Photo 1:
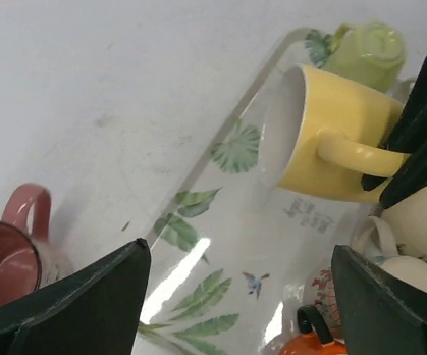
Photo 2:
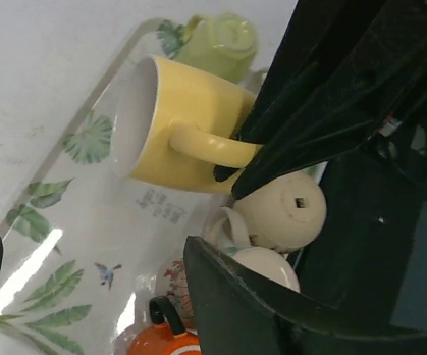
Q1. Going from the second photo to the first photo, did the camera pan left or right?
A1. left

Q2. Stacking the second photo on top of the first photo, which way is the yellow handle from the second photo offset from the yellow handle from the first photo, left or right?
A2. left

